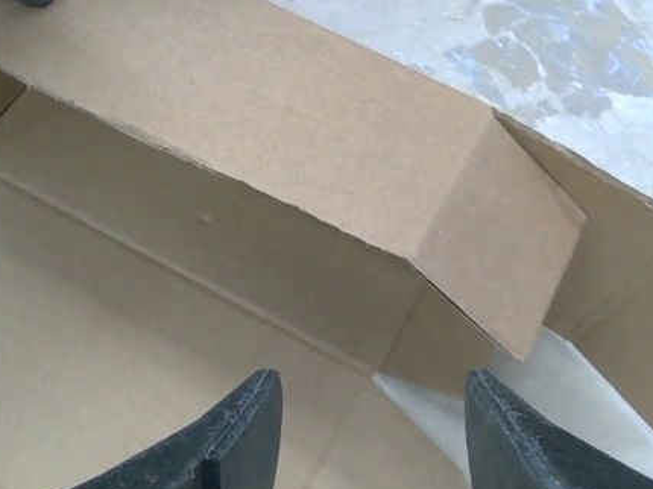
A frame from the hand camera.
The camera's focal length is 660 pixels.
Q1. How much space is there between your fingertips and the cardboard at column 234, row 204? Reply in plain English.
A1. Measured from the fingertips, the cardboard at column 234, row 204 is 12.4 centimeters away.

